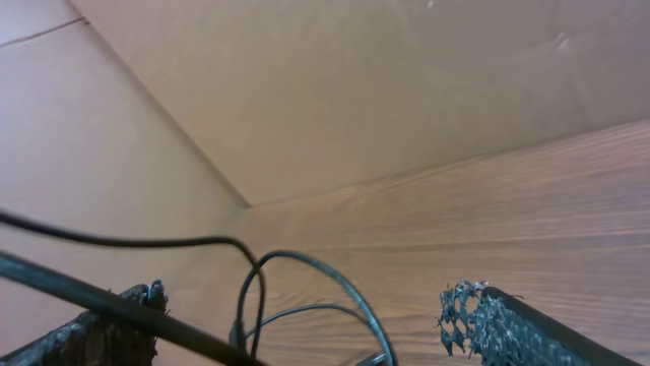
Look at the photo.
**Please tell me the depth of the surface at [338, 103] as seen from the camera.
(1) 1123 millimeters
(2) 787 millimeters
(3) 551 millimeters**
(3) 551 millimeters

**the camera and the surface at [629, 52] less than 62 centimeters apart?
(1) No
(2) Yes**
(2) Yes

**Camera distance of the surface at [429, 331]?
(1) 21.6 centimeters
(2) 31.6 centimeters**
(2) 31.6 centimeters

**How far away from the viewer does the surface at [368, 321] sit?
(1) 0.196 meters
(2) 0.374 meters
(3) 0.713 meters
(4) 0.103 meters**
(2) 0.374 meters

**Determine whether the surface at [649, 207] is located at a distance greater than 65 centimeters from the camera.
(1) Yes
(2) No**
(2) No

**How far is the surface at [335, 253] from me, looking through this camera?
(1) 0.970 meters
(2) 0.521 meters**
(2) 0.521 meters

